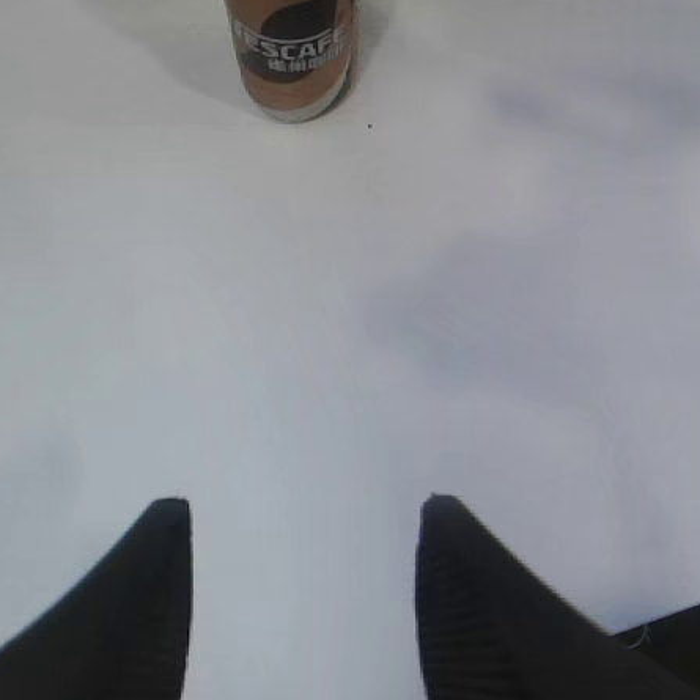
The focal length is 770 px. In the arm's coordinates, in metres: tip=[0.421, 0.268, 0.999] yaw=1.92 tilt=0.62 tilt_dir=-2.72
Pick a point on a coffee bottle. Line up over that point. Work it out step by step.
Coffee bottle: pixel (291, 51)
Spot straight below the gripper: (323, 551)
Gap right in the picture ≈ -0.012 m
Gap up in the picture ≈ 0.203 m
Picture right, in the arm's axes = (cos(yaw), sin(yaw)) = (cos(1.92), sin(1.92)) = (-0.342, 0.940)
Picture up, in the arm's axes = (-sin(yaw), cos(yaw)) = (-0.940, -0.342)
Move = gap right · picture right + gap up · picture up = -0.012 · (-0.342, 0.940) + 0.203 · (-0.940, -0.342) = (-0.187, -0.081) m
Goal = tip + move = (0.421, 0.268) + (-0.187, -0.081) = (0.234, 0.187) m
Distance to move = √((-0.187)² + (-0.081)²) = 0.204 m
Lined up to begin with (within 0.02 m)? 0.204 ≥ 0.02, so no
